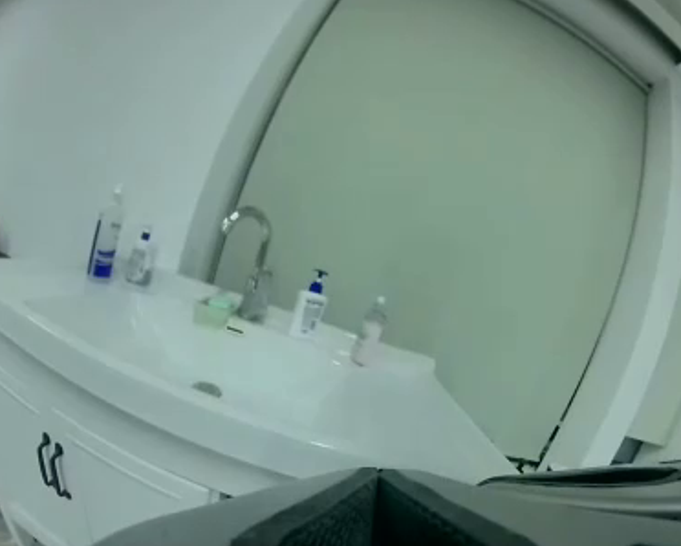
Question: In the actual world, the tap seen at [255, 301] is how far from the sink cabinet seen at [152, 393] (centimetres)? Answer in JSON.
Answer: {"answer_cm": 42.5}

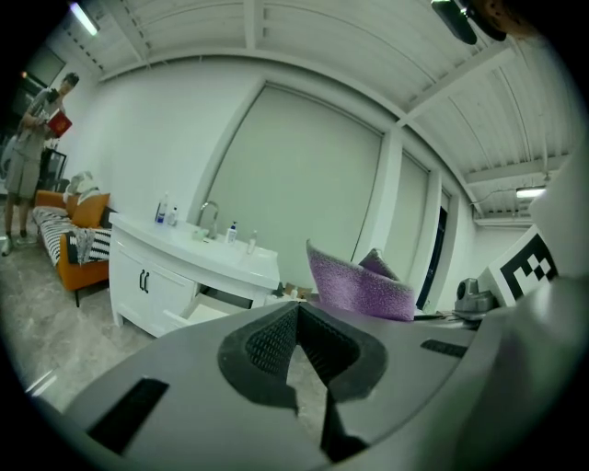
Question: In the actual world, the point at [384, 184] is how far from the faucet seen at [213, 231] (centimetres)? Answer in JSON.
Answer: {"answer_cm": 160.4}

